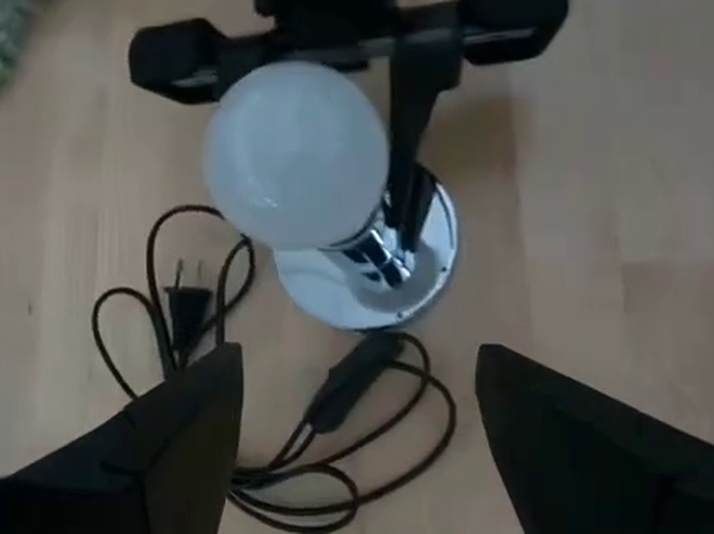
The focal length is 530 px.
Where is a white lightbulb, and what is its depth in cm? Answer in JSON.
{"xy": [295, 137], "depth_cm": 15.8}
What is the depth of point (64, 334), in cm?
35.0
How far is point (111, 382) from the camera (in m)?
0.334
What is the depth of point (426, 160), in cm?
31.5
